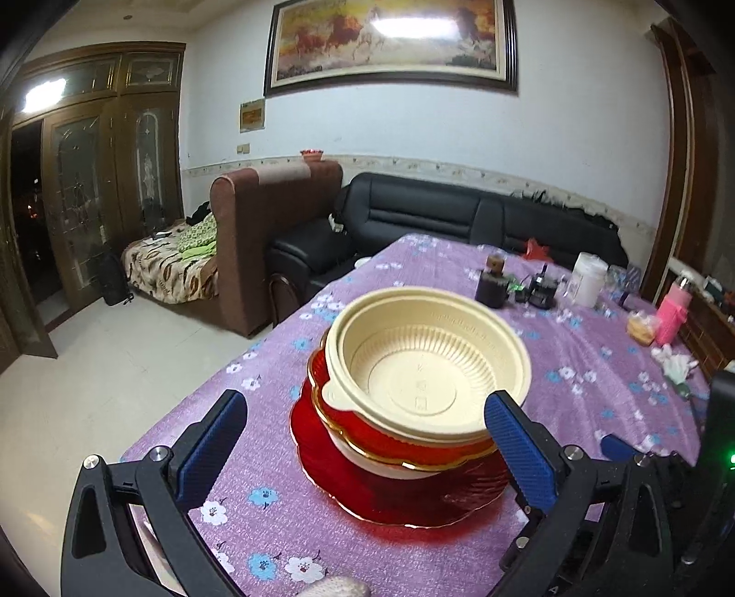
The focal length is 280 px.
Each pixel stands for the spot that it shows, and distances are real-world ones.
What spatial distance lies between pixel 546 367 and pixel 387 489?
0.990ft

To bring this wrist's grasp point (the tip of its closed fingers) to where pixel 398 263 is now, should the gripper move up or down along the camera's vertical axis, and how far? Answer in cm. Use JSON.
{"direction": "up", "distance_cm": 13.6}

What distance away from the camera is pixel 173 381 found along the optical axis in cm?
121.8

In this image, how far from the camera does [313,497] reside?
0.639 ft

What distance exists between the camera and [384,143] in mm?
1692

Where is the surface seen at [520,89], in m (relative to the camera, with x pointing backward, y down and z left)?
(-1.158, -1.364, -0.956)

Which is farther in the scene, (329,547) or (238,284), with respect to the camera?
(238,284)

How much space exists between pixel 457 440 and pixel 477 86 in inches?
77.24

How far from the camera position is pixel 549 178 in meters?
1.37

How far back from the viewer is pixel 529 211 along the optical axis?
135.6 cm

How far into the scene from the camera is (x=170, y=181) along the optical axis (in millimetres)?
2351

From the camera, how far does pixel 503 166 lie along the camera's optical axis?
4.822ft

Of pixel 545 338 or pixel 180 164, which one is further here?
pixel 180 164

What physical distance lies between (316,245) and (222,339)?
794 millimetres

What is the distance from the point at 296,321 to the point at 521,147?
175.9cm

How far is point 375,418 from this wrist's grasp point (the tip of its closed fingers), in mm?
26

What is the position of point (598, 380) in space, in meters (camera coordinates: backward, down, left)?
(-0.314, 0.110, -0.357)

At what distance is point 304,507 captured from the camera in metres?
0.18

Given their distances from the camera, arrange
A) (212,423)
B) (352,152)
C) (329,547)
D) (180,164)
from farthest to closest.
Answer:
(180,164) → (352,152) → (329,547) → (212,423)

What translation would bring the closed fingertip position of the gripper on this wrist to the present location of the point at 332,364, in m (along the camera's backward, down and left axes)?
(-0.037, -0.001, 0.020)

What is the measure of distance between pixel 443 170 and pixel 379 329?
1.74 metres

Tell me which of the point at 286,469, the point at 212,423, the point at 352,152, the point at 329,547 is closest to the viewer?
the point at 212,423

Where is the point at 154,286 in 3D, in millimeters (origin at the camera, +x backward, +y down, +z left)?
(-1681, -167, 1594)

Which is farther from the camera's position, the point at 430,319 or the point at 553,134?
the point at 553,134

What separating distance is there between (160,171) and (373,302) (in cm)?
332.5

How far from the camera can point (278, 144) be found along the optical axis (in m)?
1.97

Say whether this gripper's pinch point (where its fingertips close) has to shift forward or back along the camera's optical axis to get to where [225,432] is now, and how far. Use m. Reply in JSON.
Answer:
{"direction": "back", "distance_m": 0.046}
